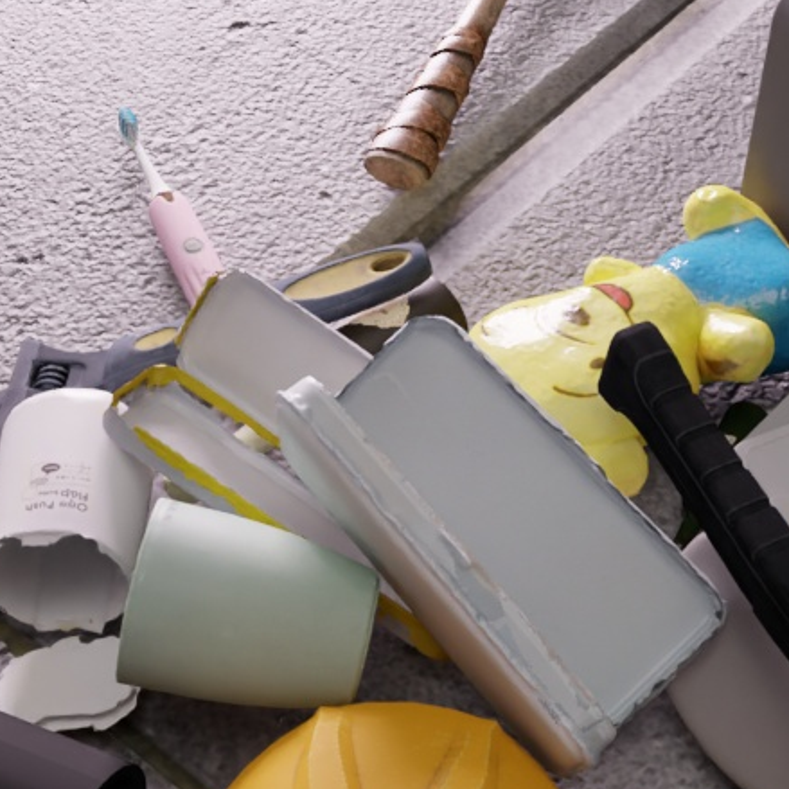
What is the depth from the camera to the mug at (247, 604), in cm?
74.6
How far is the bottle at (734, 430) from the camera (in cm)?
85.3
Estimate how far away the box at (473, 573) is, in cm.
73.6
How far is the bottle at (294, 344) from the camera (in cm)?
86.1
